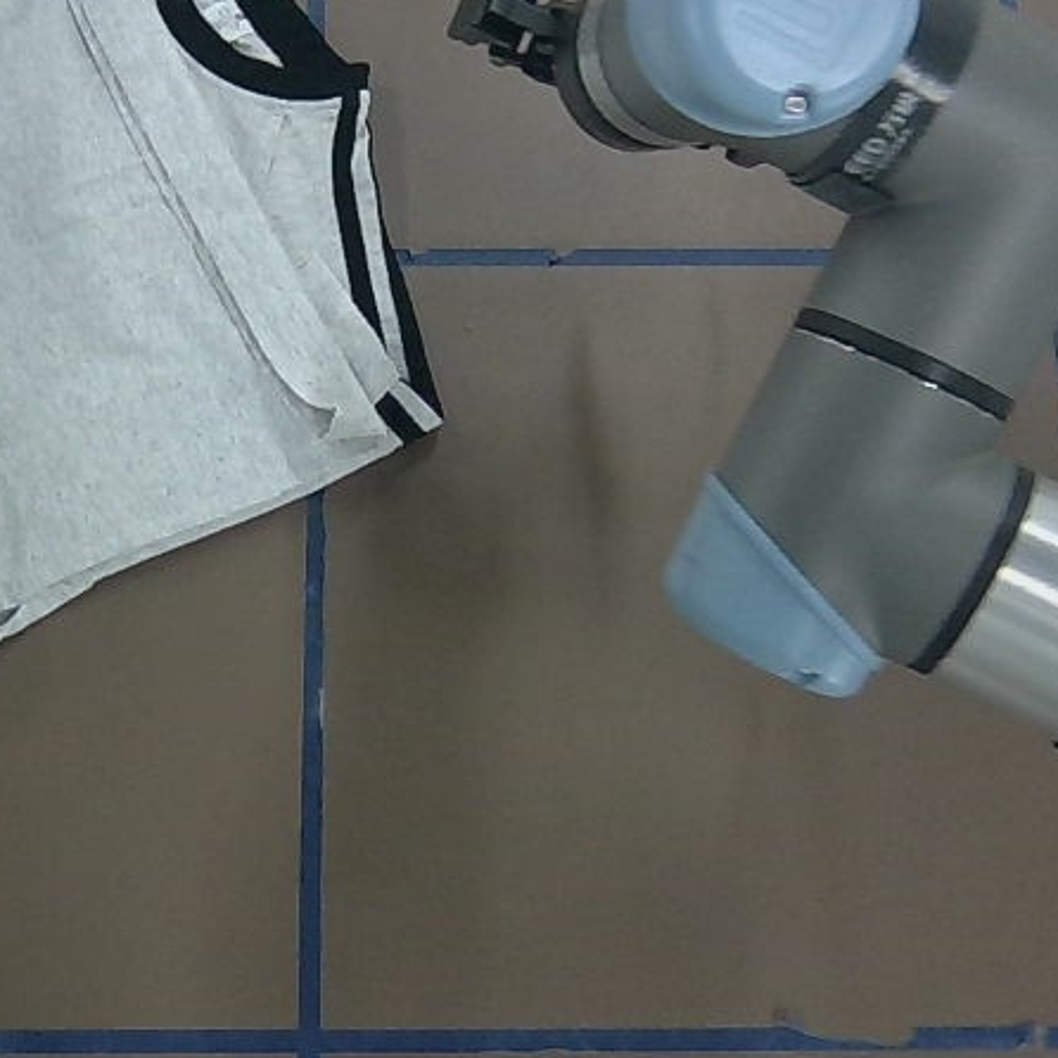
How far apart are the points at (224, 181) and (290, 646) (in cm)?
25.5
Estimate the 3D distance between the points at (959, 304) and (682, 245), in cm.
39.4
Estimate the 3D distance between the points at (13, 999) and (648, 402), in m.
0.43
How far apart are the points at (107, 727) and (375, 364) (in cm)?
22.6
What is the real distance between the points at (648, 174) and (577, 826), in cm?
36.2
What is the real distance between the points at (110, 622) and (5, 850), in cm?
11.9
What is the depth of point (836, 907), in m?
0.79
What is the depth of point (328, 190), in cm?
90.1
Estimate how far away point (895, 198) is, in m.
0.53
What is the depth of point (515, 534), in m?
0.84
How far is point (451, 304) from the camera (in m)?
0.89
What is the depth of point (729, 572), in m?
0.53
